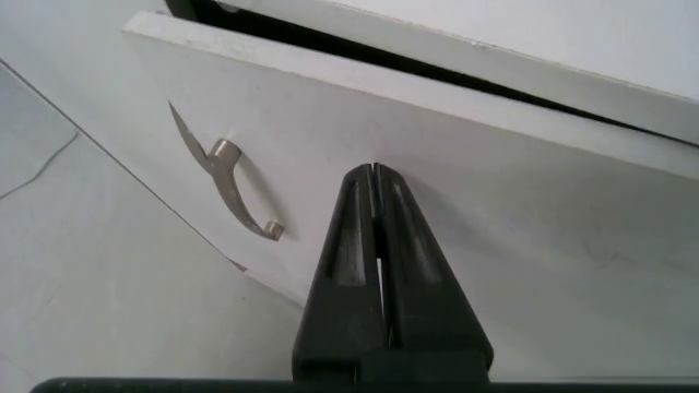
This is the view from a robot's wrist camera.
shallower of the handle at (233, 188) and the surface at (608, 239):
The surface at (608, 239).
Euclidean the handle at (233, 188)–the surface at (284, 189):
0.03 metres.
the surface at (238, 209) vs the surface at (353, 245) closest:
The surface at (353, 245).
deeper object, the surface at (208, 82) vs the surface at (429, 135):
The surface at (208, 82).
